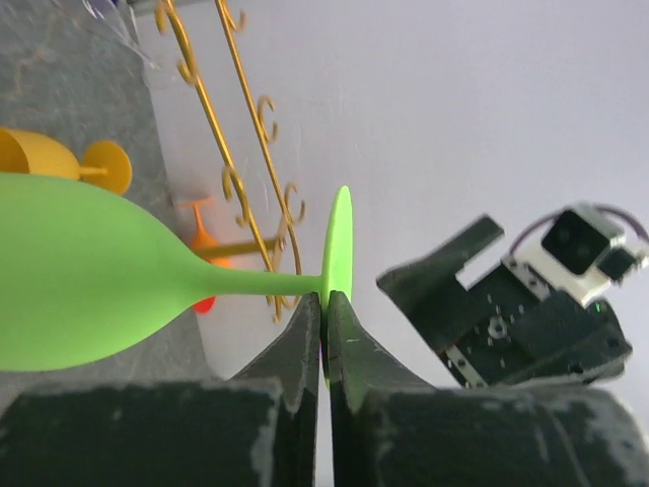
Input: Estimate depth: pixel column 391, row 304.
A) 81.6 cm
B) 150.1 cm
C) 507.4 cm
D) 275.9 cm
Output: A
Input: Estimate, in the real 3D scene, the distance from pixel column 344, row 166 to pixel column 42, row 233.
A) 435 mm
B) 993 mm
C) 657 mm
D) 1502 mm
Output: C
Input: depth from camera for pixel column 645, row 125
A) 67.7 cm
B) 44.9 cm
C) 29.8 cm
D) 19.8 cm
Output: A
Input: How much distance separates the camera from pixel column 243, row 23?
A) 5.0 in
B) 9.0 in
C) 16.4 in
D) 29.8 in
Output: D
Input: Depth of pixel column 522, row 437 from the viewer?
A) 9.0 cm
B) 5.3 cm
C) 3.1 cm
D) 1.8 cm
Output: C
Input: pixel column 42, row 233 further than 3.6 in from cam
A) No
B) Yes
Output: B
